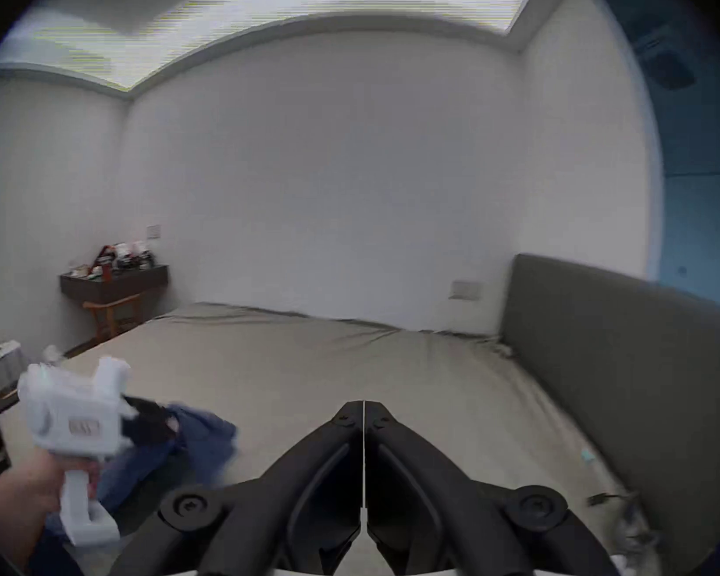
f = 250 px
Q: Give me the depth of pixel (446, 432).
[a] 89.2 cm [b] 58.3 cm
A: b
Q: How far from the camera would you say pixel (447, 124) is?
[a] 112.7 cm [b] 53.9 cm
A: a
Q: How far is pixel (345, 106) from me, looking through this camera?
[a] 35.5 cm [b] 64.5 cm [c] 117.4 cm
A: c
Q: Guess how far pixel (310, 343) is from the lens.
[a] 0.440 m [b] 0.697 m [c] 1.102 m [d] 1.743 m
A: c
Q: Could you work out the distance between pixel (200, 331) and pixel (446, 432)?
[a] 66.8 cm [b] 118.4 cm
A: b
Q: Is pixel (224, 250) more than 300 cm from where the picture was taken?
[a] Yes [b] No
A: b
